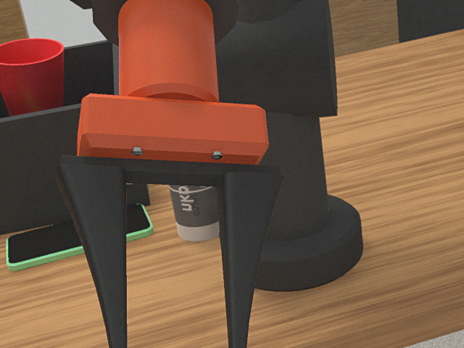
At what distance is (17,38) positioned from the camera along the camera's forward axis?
12.984ft

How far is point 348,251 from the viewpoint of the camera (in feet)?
2.034

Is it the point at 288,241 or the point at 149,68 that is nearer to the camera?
the point at 149,68

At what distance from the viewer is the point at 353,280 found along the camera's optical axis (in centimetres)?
62.0

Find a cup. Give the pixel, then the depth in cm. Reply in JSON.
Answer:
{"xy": [32, 77], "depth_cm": 90.5}

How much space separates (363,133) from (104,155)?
63.0 cm

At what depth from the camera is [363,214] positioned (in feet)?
2.364

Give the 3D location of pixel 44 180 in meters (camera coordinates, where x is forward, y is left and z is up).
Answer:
(0.783, 0.192, -0.006)

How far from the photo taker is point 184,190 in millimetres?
701

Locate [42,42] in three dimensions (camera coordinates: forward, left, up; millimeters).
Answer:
(968, 241, 167)

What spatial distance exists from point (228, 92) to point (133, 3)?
222 millimetres

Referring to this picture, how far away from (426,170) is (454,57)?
1.336 ft

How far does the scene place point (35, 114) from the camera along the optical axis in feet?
2.492

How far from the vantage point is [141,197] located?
2.645ft

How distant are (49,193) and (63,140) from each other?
0.199ft

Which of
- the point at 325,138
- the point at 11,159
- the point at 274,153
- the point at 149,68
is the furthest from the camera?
the point at 325,138

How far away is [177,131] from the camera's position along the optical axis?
1.052ft

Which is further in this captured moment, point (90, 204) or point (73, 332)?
point (73, 332)
